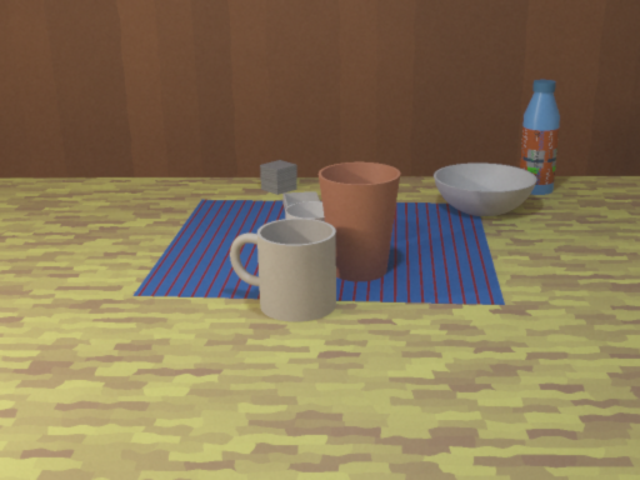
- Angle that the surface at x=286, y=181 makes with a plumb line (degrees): 0°
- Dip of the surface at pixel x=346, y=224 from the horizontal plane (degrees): 83°
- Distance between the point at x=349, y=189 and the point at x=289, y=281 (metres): 0.123 m
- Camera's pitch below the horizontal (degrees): 21°
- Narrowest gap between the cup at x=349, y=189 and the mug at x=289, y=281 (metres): 0.030 m
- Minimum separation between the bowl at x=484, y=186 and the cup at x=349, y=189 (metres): 0.168 m
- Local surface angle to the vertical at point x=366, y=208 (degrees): 7°
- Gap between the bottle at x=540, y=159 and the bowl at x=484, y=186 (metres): 0.034 m
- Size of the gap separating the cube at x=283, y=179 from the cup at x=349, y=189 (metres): 0.268 m
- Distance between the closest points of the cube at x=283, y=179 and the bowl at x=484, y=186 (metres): 0.208 m
